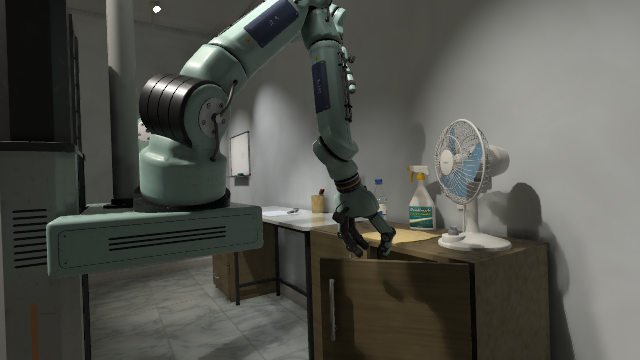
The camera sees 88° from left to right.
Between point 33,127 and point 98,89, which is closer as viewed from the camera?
point 33,127

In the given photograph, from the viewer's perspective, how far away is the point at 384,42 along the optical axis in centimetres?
165.3

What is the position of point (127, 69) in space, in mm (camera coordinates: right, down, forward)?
(-414, -238, 713)

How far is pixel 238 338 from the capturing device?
200.5 centimetres

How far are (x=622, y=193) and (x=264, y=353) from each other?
1.72 metres

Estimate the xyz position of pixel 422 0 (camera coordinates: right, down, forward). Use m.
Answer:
(0.447, -0.783, 1.446)

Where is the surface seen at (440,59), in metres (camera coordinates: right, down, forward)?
(0.500, -0.500, 1.377)

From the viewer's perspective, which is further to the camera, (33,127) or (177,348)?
(177,348)

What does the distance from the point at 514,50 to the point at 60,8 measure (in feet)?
4.10

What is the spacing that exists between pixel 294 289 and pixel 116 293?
167.8cm

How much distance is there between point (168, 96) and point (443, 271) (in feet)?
2.44

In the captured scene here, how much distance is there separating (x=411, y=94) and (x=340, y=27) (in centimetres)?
49.8

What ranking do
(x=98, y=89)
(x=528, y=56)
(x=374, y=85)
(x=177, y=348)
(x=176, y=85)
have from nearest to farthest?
(x=176, y=85), (x=528, y=56), (x=374, y=85), (x=177, y=348), (x=98, y=89)

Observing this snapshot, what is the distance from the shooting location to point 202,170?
56.2 centimetres

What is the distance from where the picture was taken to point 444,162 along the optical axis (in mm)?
1051

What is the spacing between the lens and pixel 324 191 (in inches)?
85.30

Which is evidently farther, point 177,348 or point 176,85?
point 177,348

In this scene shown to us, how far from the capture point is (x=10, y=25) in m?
0.54

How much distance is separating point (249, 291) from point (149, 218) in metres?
2.33

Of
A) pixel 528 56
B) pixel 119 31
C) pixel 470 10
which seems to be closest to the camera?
pixel 119 31

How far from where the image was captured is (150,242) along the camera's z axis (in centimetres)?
52.5

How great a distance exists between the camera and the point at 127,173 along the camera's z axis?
70.9 cm

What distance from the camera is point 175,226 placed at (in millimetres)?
544
